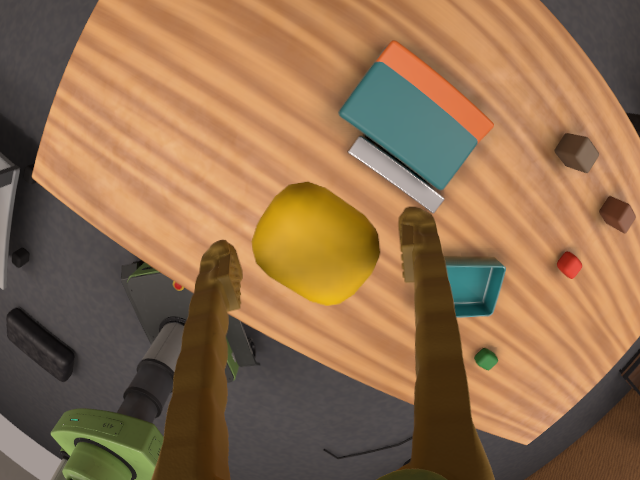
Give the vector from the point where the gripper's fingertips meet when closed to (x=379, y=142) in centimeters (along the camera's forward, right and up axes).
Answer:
(28.9, 8.7, 14.4)

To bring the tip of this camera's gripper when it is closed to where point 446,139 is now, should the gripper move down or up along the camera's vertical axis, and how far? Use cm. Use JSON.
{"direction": "up", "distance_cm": 15.2}

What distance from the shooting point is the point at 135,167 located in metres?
0.521

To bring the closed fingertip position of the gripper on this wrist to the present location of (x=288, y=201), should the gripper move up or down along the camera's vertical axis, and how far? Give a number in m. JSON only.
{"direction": "up", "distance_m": 0.020}

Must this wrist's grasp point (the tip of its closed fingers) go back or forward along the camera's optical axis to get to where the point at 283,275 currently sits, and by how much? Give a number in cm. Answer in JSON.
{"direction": "back", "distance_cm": 2.4}

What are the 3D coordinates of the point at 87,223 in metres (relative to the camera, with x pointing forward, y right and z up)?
(1.344, -1.132, 0.080)

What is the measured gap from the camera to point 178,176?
0.529 m

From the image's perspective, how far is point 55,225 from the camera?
1348 millimetres

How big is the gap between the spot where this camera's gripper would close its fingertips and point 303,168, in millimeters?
371

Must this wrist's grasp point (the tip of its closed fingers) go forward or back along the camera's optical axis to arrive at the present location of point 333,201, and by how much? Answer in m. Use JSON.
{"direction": "back", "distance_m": 0.024}

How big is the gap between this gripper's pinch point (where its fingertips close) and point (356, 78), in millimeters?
394

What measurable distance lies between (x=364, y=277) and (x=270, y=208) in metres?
0.054

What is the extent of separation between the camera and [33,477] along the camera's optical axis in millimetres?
2888

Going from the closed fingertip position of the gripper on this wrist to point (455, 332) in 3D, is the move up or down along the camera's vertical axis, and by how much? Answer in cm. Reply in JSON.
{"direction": "down", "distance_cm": 2.1}

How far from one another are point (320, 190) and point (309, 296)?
0.050 m

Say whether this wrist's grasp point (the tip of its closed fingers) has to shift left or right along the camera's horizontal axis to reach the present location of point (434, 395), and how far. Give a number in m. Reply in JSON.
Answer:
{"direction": "right", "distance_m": 0.026}

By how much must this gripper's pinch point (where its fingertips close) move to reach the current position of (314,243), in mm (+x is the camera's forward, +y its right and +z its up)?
(-32, -1, 1)

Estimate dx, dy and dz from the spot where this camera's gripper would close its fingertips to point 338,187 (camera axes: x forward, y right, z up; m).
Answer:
(0.363, 0.031, 0.088)

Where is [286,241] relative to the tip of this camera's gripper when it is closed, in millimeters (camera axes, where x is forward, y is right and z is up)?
(-31, -13, 2)

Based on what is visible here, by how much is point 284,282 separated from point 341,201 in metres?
0.047
